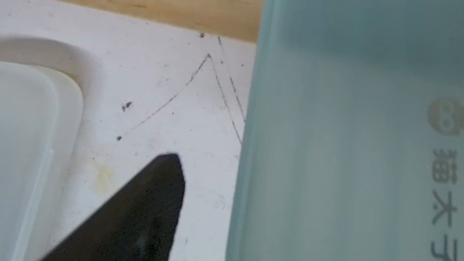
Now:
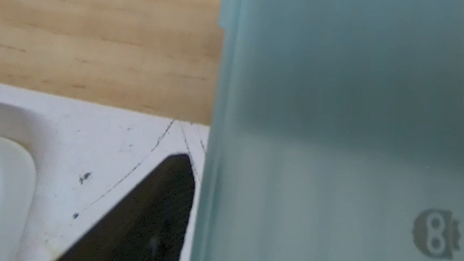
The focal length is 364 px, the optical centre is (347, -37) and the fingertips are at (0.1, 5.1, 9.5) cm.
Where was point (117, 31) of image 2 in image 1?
out of view
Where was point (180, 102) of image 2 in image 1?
[228, 22]
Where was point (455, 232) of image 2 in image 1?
[462, 115]
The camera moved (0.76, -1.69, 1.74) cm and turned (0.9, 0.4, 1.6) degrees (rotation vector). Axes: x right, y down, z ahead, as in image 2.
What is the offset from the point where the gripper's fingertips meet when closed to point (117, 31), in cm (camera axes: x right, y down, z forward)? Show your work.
Match in image 1: out of view, so can't triangulate
Depth ≈ 11.5 cm
Right of the camera ≈ -7.3 cm
Down from the camera ≈ 2.0 cm
Offset = (right, down, depth) - fingertips = (-7.3, 2.0, 11.5) - (0.1, 5.1, 9.5) = (-7.4, -3.1, 2.0) cm
Would the fingertips close on that exact spot? no
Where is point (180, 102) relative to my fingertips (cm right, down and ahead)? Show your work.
Match in image 1: (228, 22)
Lens distortion: small
Without the rotation = (228, 22) rotated by (-0.9, -0.4, -1.6) degrees = (227, 31)
Parallax in y = 31 - 102 = -71 px
Pixels from centre = 31 - (-37) = 68 px
Depth = (focal length · move down - pixels from centre · move ahead) / parallax = (364 · (-1.69) - 68 · 1.74) / (-71) = (-615.16 - 118.32) / (-71) = -733.48 / (-71) = 10.3 cm
Right of the camera ≈ -4.7 cm
Down from the camera ≈ 3.7 cm
Offset = (right, down, depth) - fingertips = (-4.7, 3.7, 10.3) - (0.1, 5.1, 9.5) = (-4.8, -1.4, 0.8) cm
Would the fingertips close on that exact spot? maybe
